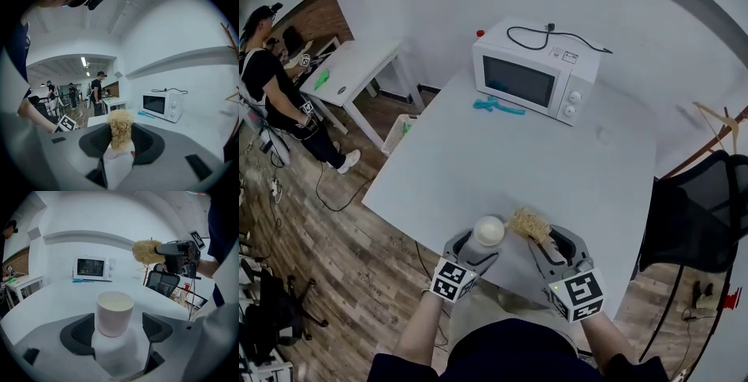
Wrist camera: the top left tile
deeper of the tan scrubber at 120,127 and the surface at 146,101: surface at 146,101
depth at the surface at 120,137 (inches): 3.7
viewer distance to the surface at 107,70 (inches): 134.1
